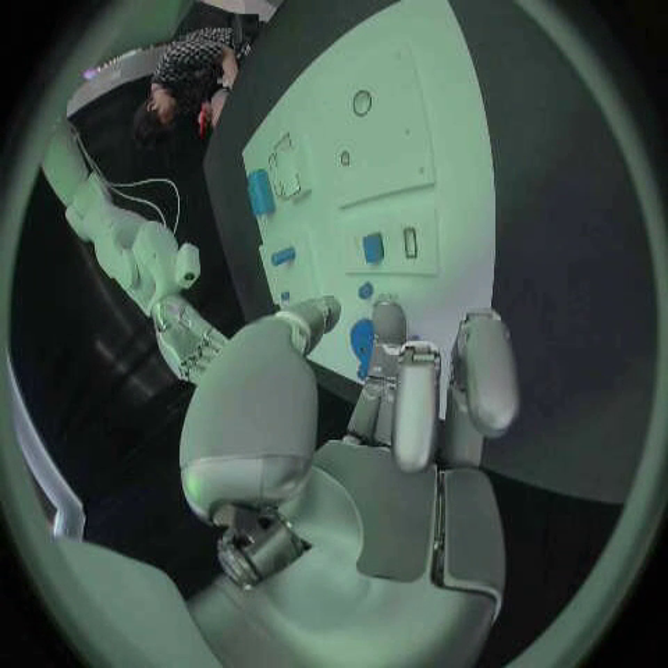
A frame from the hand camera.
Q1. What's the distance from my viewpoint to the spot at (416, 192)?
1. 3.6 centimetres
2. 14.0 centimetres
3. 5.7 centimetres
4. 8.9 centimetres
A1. 2

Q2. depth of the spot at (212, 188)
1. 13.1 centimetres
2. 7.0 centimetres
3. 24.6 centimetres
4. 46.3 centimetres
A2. 4

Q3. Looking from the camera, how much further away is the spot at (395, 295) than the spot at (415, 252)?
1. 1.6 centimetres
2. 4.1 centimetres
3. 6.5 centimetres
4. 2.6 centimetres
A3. 2

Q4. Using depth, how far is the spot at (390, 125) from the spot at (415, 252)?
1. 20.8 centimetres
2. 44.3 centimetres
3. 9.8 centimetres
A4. 3

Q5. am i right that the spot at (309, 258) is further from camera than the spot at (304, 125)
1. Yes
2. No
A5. 1

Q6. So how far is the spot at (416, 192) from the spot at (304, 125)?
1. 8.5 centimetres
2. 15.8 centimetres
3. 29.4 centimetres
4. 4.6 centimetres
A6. 2

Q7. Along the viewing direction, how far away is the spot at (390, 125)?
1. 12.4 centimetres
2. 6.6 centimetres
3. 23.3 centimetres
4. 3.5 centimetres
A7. 1

